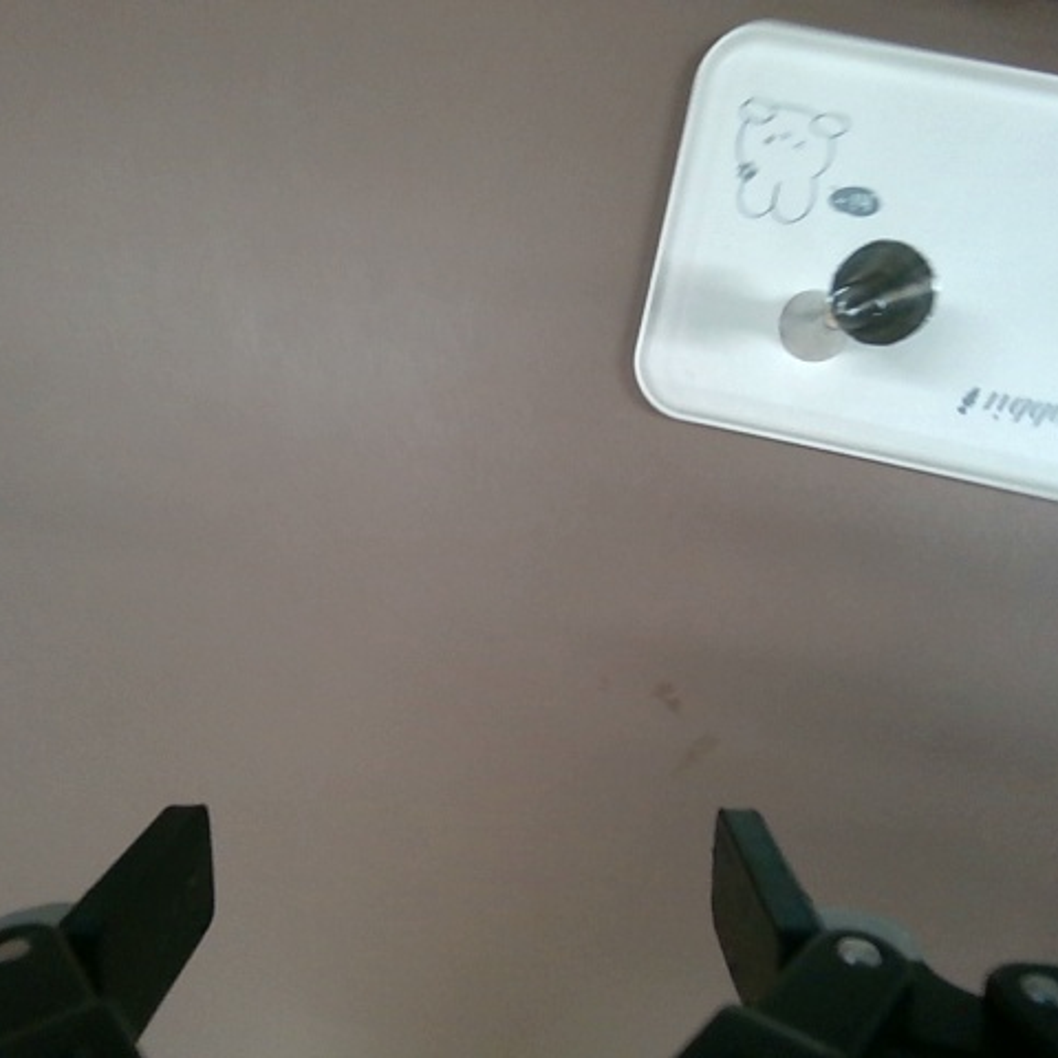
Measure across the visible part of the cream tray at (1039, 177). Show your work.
Real size ≈ 22.5 cm
Edge pixels: (898, 465), (983, 62)
Apparent size = √((983 - 898)² + (465 - 62)²) = 412 px
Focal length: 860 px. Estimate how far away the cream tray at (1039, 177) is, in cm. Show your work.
Distance = focal length × real size / apparent size = 860 × 22.5 / 412 = 47.0 cm
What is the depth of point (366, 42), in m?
0.493
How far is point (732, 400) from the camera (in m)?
0.501
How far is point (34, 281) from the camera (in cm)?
52.4
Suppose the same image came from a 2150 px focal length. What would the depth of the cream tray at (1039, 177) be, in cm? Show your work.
Distance = focal length × real size / apparent size = 2150 × 22.5 / 412 = 117.4 cm
